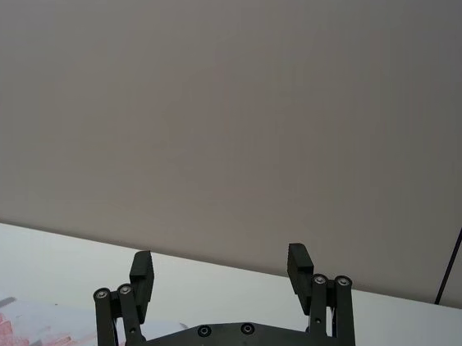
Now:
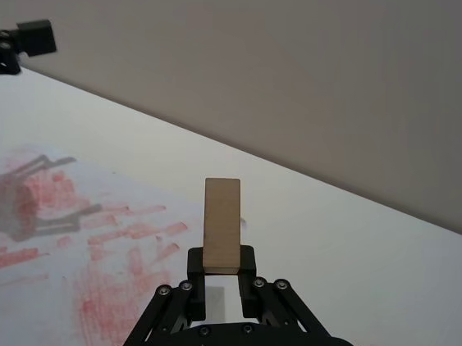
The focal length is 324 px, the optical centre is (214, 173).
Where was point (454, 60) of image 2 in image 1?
[323, 154]
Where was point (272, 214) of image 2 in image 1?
[213, 313]
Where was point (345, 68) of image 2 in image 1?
[248, 172]
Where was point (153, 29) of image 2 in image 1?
[84, 166]
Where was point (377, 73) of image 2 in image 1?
[273, 172]
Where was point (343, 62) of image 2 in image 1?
[244, 168]
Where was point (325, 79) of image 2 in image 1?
[234, 183]
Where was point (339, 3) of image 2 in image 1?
[228, 127]
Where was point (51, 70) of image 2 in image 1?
out of view
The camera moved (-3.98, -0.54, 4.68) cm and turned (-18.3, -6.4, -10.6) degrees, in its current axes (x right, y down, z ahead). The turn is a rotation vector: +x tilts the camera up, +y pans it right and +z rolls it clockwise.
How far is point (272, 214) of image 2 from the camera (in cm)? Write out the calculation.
Match in image 1: (213, 313)
Lens distortion: small
With the camera's turn undone = (213, 313) rotated by (18.3, 6.4, 10.6) degrees = (233, 203)
Parallax in x = 233 - 272 = -39 px
Pixels from centre = 233 - 214 = 19 px
Depth = (focal length * move right - pixels from centre * move ahead) / parallax = (324 * (-3.98) - 19 * 4.68) / (-39) = (-1289.52 - 88.92) / (-39) = -1378.44 / (-39) = 35.3 cm
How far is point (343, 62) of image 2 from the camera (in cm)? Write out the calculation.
Match in image 1: (244, 168)
Lens distortion: small
With the camera's turn undone = (244, 168) rotated by (18.3, 6.4, 10.6) degrees = (294, 70)
Parallax in x = 294 - 343 = -49 px
Pixels from centre = 294 - 214 = 80 px
Depth = (focal length * move right - pixels from centre * move ahead) / parallax = (324 * (-3.98) - 80 * 4.68) / (-49) = (-1289.52 - 374.4) / (-49) = -1663.92 / (-49) = 34.0 cm
